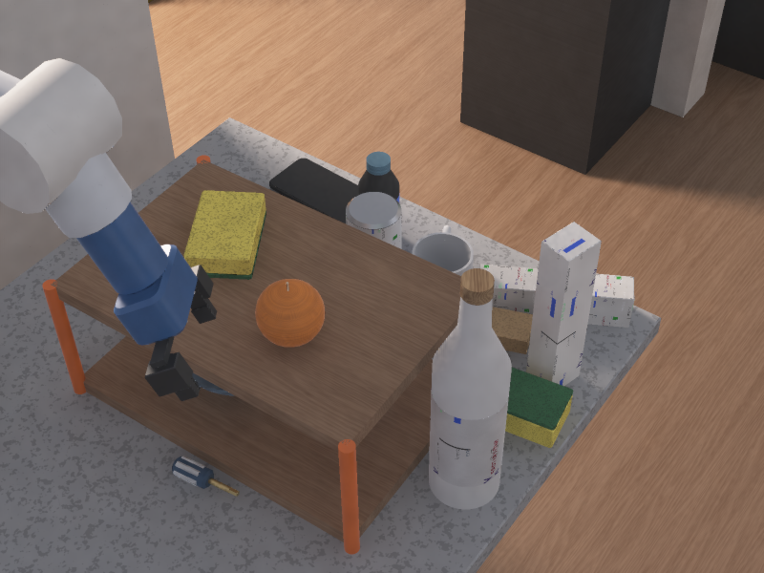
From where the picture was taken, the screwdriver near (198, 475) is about 124cm away.
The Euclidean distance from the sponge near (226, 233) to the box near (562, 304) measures 36cm.
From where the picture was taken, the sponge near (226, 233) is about 124cm away.
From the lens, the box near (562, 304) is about 123cm away.
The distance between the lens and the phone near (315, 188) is 159cm.
